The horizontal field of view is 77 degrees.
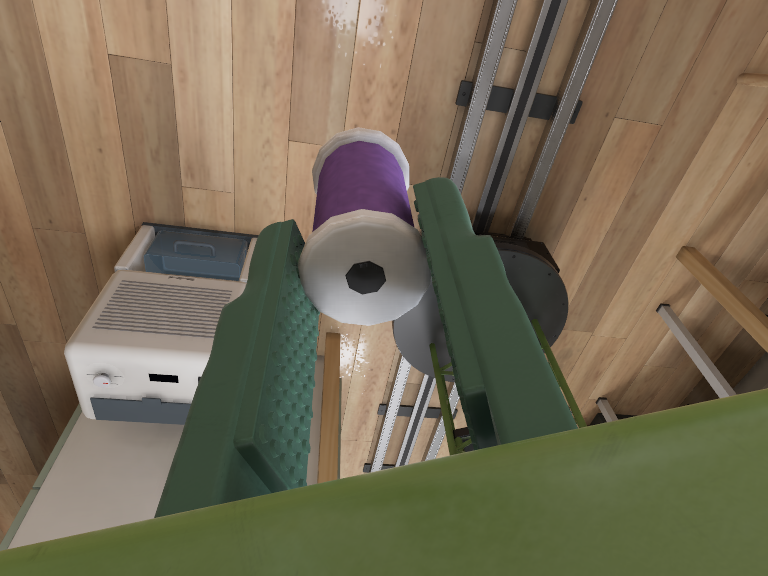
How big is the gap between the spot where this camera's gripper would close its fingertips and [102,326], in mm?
1089

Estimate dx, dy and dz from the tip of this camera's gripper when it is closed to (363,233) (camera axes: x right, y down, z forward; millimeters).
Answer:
(2, 10, -34)

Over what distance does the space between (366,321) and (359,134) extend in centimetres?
6.3

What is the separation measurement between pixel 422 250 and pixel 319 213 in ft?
0.10

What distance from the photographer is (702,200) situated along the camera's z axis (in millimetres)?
1453

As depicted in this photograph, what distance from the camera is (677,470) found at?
4.1 centimetres

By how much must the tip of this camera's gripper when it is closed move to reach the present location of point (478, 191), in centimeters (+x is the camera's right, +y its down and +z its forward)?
(27.8, -25.5, 124.9)

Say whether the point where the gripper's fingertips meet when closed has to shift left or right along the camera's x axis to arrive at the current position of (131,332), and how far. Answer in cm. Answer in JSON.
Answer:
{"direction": "left", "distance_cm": 54.0}

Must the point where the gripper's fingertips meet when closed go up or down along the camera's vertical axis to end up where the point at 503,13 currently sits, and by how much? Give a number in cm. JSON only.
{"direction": "up", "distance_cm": 59.3}

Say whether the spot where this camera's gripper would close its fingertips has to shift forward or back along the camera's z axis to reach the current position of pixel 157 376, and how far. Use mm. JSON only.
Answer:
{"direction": "forward", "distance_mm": 895}

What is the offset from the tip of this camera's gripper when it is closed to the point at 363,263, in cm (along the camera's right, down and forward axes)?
(0.1, 1.7, -3.0)

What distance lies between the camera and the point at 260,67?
45.71 inches

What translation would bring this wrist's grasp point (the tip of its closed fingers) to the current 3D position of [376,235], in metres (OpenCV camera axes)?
(0.004, 0.010, -0.034)

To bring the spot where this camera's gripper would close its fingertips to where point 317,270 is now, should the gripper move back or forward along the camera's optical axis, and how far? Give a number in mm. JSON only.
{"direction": "back", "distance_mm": 29}

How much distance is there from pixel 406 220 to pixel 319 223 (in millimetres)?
22

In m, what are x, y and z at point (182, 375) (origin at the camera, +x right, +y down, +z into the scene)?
(-0.434, 0.189, 1.043)

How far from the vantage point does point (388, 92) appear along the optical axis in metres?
1.21

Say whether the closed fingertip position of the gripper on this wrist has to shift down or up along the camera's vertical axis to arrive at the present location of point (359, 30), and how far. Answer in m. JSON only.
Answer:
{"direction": "up", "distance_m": 0.576}

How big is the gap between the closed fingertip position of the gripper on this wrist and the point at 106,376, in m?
1.06

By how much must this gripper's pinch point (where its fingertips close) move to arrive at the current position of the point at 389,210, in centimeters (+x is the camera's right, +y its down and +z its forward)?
(0.8, 0.3, -2.6)
